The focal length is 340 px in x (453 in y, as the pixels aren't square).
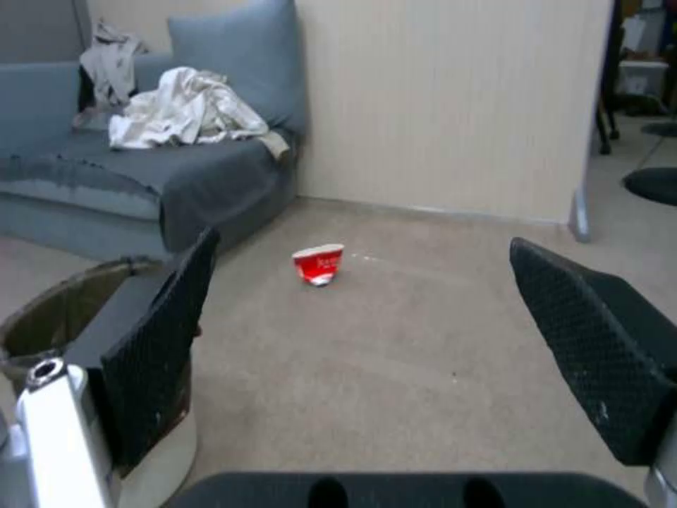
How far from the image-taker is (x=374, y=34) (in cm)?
133.8

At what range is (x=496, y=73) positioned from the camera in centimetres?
120.7

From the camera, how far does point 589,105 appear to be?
112.8 centimetres

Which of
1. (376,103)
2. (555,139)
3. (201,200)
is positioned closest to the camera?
(201,200)

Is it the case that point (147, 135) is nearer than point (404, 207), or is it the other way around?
point (147, 135)

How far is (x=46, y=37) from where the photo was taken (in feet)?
5.842

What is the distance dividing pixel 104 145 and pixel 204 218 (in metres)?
0.596

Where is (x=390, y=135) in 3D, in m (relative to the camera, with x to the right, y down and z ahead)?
(0.211, -0.382, 1.425)

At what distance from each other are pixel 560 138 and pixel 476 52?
1.214 ft

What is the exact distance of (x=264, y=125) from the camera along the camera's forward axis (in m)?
1.397

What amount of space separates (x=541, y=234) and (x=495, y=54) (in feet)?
1.649

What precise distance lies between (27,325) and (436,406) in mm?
687

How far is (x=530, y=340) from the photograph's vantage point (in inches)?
30.99

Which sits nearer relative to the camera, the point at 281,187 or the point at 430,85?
the point at 430,85

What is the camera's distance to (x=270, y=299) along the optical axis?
100.2 cm

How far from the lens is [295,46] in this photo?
142.1cm

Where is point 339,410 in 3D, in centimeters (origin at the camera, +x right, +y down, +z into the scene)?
(0.0, 22.1, 66.3)

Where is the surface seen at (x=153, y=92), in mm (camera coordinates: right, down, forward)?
(-792, -529, 1452)

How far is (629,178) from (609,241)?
58.7 centimetres

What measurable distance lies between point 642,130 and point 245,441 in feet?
9.773

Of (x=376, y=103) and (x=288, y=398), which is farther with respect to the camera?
(x=376, y=103)

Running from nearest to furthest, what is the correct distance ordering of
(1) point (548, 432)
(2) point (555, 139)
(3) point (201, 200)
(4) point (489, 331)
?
1. (1) point (548, 432)
2. (4) point (489, 331)
3. (3) point (201, 200)
4. (2) point (555, 139)

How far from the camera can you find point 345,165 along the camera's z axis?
154.7cm
